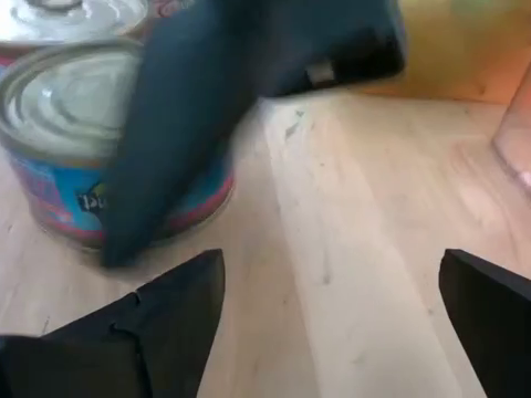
Give me the in-plane correction for aiming the gripper at the can at (x=40, y=166). (in millimetres) A rough figure will do. Positive means left and down. -> (84, -29)
